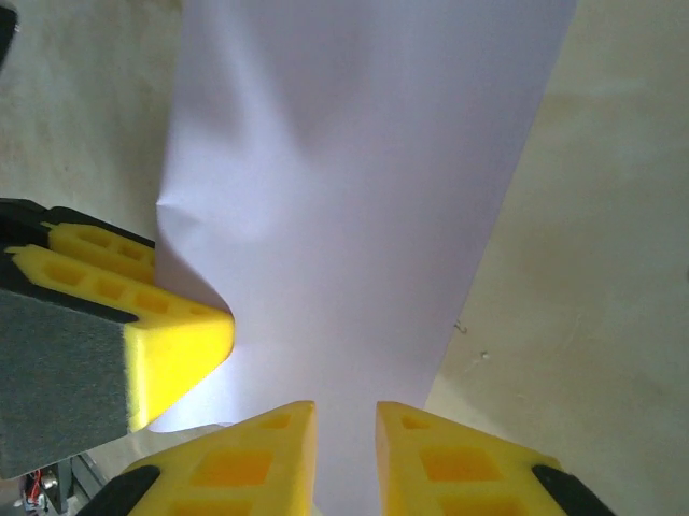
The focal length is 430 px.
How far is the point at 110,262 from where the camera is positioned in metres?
0.136

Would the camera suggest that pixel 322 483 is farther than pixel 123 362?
Yes

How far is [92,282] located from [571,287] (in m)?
0.120

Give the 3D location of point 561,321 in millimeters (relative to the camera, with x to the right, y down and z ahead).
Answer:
(44, 12, 85)

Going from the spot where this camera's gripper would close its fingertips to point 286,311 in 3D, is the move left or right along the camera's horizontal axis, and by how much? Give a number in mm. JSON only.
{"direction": "left", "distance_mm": 19}

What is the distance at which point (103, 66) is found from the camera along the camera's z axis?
19.0 cm

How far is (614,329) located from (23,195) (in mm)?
354

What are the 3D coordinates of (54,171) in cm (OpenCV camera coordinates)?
(-17.3, -5.4, 24.9)

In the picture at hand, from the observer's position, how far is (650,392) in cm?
7.7

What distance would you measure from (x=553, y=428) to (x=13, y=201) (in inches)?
6.65

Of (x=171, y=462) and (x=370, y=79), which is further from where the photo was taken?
(x=370, y=79)

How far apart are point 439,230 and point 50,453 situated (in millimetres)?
117

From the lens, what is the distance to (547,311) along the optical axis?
87 millimetres

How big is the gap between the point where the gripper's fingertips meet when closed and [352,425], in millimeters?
36

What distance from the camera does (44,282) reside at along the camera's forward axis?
4.16 inches

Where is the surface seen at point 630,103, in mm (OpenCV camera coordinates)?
(49, -28, 73)

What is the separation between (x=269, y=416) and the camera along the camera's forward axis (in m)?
0.081

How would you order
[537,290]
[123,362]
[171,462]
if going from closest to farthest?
1. [171,462]
2. [537,290]
3. [123,362]

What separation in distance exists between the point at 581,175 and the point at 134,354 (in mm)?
111

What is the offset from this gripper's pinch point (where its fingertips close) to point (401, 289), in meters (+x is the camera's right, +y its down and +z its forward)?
(0.014, -0.028, 0.015)

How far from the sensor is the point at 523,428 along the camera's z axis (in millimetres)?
94

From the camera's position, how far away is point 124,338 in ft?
0.350

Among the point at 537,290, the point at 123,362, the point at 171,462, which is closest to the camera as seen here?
the point at 171,462

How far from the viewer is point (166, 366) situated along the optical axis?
11.8 centimetres

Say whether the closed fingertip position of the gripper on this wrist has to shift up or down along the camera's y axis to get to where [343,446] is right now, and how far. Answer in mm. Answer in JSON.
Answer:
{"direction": "down", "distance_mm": 22}

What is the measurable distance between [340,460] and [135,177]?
0.481 ft

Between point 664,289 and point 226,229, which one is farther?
point 226,229
